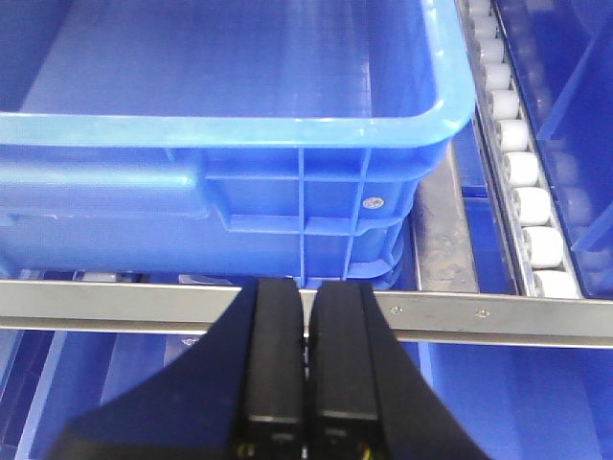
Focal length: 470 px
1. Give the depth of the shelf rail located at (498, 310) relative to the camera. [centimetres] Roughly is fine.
The camera is 31 cm from the shelf rail located at (498, 310).
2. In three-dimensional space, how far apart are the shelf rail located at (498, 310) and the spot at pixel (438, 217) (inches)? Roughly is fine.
My estimate is 3 in.
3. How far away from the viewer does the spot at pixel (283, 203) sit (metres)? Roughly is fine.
Its depth is about 0.24 m.
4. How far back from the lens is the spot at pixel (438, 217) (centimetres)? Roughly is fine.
Estimated at 33 cm.
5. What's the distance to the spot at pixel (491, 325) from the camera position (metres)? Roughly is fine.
I'd say 0.33 m.
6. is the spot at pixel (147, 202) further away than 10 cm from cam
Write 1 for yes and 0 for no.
1
